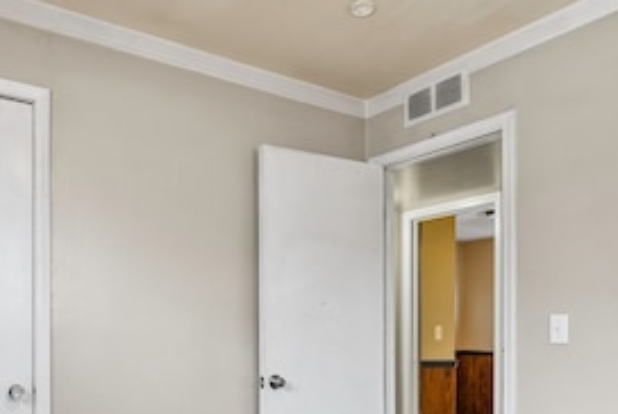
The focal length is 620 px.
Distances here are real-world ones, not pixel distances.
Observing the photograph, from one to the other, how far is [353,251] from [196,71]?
4.10 ft

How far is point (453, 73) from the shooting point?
3.30 m

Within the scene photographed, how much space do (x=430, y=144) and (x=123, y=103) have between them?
1.58 meters

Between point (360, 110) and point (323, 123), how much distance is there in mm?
297

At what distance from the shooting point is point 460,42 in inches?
123

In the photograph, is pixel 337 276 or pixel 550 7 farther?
pixel 337 276

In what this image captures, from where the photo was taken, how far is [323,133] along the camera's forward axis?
3.65 m

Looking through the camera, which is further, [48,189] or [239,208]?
[239,208]

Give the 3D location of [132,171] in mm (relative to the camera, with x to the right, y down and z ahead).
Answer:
(-823, -149, 2866)

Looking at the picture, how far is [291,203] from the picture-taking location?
3268mm

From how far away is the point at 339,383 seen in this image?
10.7ft

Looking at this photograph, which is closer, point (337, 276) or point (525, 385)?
point (525, 385)

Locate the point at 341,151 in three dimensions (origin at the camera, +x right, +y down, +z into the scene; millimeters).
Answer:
(180, -301, 3739)

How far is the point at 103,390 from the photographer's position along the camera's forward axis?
261 cm

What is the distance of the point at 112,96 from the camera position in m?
2.86

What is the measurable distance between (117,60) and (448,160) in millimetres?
2258

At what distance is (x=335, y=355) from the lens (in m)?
3.28

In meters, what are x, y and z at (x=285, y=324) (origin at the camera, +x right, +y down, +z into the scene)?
(-0.13, 0.61, 3.13)

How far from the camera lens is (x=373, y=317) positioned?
347 cm

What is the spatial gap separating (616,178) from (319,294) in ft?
4.81

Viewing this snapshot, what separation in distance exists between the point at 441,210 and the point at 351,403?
212 cm
